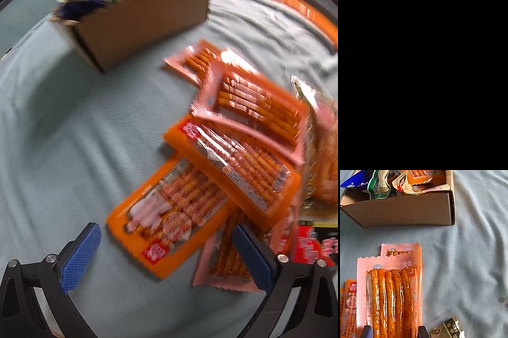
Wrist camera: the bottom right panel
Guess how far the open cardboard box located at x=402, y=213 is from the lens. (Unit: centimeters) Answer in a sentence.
The camera is separated from the open cardboard box located at x=402, y=213 by 23.2 cm.
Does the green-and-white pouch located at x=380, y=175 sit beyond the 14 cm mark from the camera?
Yes.
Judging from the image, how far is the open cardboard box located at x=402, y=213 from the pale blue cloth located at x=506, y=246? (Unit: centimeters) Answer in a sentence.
As the crow flies, the open cardboard box located at x=402, y=213 to the pale blue cloth located at x=506, y=246 is 16.8 cm.
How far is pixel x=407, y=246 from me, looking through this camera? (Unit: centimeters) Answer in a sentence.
Pixel x=407, y=246 lies at roughly 25.0 cm from the camera.
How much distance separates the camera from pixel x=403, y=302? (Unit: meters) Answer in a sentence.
Seen from the camera, pixel x=403, y=302 lies at a depth of 0.112 m.
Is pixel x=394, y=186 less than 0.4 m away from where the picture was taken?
Yes.
